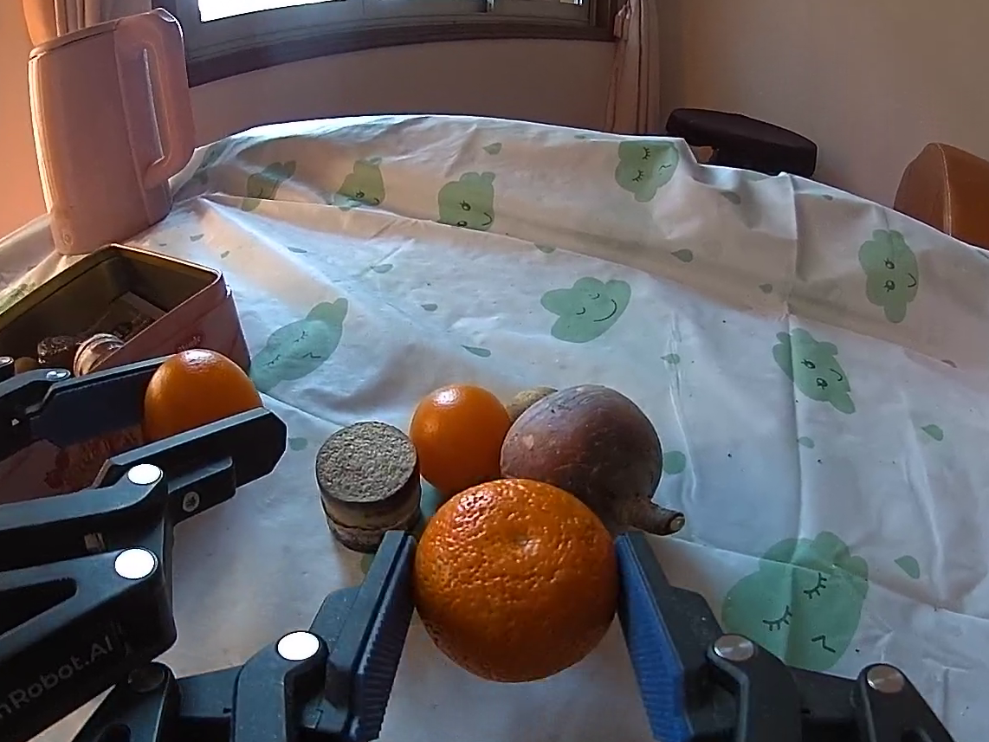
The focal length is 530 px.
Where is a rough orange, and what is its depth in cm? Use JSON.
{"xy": [516, 577], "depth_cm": 10.0}
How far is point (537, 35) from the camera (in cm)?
156.9
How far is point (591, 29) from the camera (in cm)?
174.1
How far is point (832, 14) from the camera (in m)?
1.430
